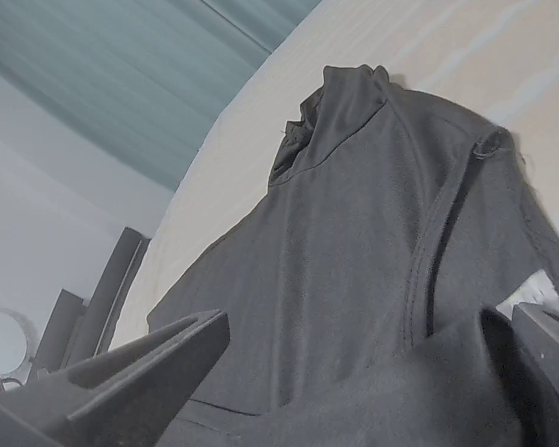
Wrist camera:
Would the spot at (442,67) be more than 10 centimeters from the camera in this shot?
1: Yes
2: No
1
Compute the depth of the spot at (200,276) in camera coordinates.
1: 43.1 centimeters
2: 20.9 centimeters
1
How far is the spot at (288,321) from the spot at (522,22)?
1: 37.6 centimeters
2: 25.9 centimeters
2
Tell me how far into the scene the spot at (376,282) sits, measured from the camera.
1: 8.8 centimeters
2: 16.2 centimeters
2
